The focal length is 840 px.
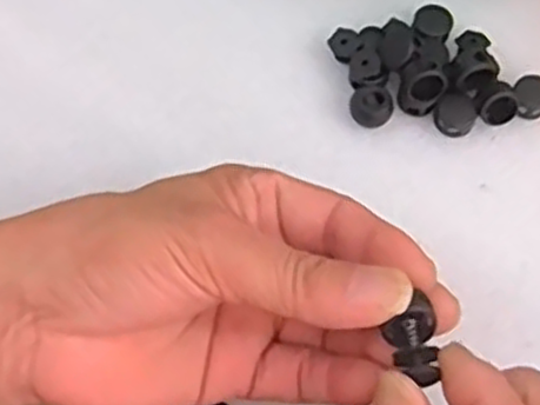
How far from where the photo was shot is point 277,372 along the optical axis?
279 mm

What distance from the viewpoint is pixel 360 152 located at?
346mm

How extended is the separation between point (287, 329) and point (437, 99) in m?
0.119

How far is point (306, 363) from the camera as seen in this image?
27.7 centimetres

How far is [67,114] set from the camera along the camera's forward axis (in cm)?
35.0

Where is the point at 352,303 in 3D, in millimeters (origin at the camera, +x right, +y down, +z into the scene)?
(24, 29, 241)

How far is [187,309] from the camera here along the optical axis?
25.0 centimetres

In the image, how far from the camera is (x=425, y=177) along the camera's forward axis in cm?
34.3

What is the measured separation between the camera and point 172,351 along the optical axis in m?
0.274

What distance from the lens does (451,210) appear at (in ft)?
1.108

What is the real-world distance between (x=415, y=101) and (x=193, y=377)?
0.489ft

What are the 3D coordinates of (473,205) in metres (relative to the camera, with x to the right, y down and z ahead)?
(0.083, 0.001, 0.340)

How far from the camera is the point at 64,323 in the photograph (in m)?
0.248

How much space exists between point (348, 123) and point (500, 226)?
75mm

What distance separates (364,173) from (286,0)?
9.3 centimetres

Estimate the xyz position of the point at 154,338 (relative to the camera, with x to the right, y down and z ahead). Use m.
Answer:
(-0.037, 0.044, 0.271)
